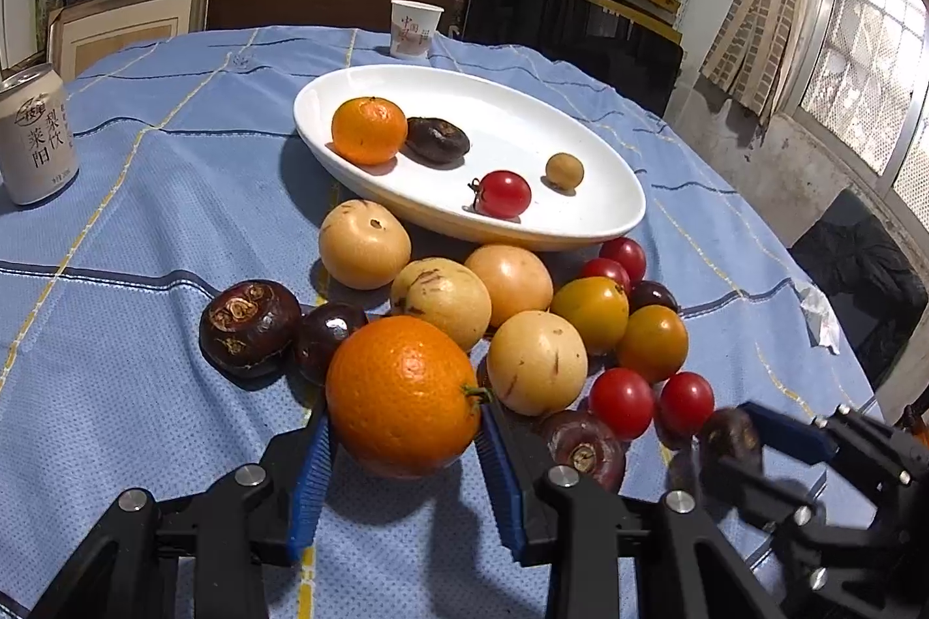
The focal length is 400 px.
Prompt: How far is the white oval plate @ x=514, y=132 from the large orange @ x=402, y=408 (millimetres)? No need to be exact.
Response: Approximately 313 millimetres.

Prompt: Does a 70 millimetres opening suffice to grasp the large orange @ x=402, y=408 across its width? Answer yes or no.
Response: Yes.

